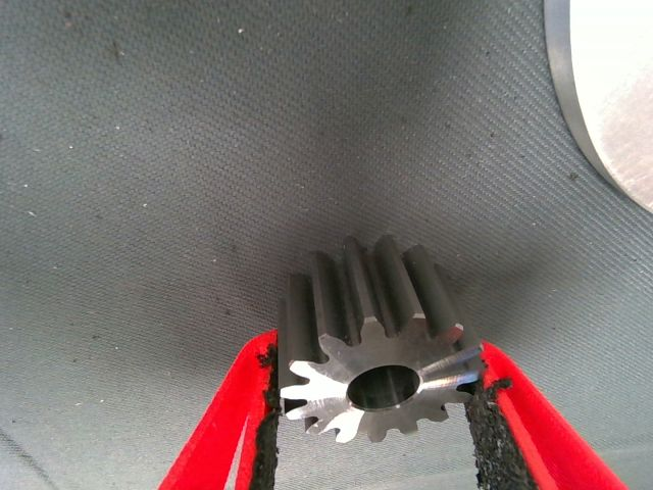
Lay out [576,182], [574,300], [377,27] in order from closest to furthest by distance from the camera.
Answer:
[377,27]
[576,182]
[574,300]

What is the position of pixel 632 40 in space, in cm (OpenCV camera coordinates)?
(4.9, -3.4, 6.5)

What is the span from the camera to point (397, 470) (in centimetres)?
15.7

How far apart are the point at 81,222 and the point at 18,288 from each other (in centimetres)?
2.4

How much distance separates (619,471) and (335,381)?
0.19 m

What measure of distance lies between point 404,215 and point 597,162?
0.04 meters

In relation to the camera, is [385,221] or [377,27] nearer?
[377,27]

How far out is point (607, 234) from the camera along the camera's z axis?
3.74 inches

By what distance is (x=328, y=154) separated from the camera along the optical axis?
7.6cm

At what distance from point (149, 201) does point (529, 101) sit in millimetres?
74

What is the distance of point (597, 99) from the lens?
0.07 meters

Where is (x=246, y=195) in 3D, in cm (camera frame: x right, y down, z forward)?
(-1.7, -1.1, 7.9)

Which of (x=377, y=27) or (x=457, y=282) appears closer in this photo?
(x=377, y=27)

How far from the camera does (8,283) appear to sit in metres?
0.08

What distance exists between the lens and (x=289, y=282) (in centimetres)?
9.1

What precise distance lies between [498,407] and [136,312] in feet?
0.27

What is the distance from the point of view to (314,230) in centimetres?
8.6

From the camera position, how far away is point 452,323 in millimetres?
73

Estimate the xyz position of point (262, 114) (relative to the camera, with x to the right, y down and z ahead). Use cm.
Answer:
(-1.3, -2.4, 7.0)

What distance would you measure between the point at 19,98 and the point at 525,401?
0.10 meters

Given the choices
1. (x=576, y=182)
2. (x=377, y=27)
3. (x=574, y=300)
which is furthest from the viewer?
(x=574, y=300)

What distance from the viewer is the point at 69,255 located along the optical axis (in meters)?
0.08

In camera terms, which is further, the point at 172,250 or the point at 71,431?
the point at 71,431
